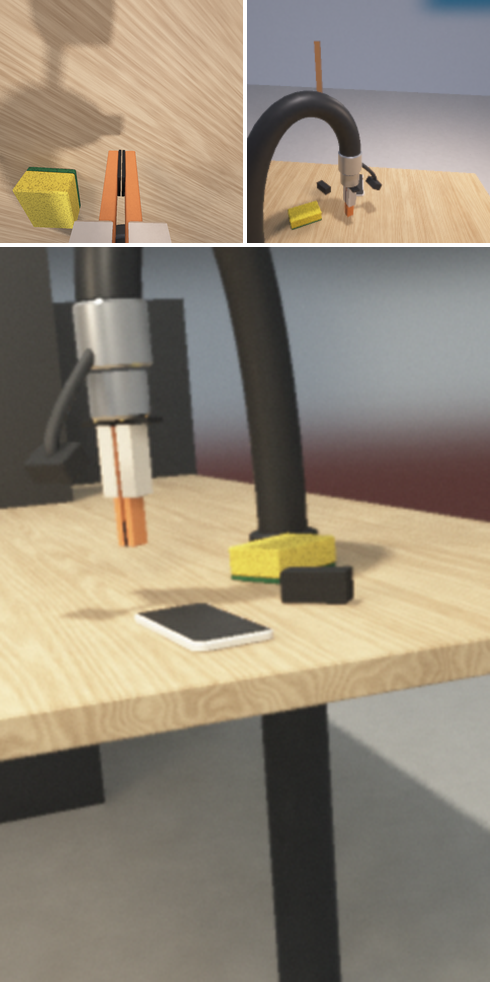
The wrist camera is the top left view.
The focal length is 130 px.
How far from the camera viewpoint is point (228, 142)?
0.17m

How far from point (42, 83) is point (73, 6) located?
0.07 metres

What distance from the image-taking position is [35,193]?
0.16 meters

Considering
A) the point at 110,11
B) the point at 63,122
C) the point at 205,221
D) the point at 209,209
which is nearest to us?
the point at 110,11

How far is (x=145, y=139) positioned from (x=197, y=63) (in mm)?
94

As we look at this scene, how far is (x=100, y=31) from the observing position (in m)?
0.11

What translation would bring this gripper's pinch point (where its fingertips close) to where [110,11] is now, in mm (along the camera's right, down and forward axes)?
(-8, -115, -15)

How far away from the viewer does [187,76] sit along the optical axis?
125 mm

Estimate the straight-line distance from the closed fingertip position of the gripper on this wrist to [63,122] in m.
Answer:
0.08

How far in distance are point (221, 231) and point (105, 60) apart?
43.3cm

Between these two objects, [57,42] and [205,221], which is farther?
[205,221]

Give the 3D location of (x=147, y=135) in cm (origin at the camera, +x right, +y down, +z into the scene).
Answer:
(3.2, 1.7, 16.1)

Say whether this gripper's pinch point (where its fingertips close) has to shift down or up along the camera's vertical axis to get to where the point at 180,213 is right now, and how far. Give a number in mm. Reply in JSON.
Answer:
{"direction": "down", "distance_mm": 148}

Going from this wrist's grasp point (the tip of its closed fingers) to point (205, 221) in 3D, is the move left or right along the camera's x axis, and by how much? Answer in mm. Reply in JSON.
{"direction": "right", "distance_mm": 175}

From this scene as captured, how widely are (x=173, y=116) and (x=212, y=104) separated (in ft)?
0.13

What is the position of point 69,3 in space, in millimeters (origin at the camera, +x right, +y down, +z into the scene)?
(-38, -86, 97)

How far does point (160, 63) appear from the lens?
4.67 inches

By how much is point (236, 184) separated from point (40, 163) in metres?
0.30

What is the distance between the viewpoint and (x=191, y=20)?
10.3 cm

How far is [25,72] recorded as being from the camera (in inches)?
4.86

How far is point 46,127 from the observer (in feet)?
0.51

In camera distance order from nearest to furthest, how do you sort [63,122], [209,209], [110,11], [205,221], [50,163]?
[110,11], [63,122], [50,163], [209,209], [205,221]

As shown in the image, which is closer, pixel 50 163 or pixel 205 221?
pixel 50 163

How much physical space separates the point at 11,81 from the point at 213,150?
24.1 centimetres

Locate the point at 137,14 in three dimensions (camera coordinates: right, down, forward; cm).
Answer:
(1.2, -8.0, 10.1)

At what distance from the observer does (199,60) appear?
11.7 cm
